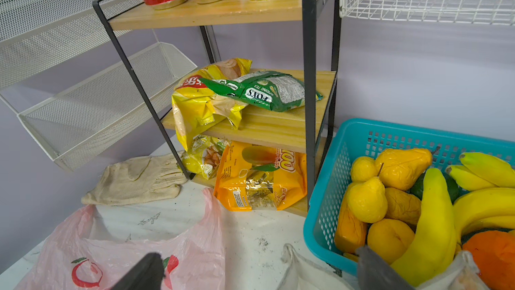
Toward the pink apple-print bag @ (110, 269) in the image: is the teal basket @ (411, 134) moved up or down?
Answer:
down
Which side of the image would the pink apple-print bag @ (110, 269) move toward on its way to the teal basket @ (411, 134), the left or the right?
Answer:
right
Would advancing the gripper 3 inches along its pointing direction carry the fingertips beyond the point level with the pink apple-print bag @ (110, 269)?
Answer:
No
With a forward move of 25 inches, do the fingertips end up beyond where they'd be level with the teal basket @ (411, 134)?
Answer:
Yes
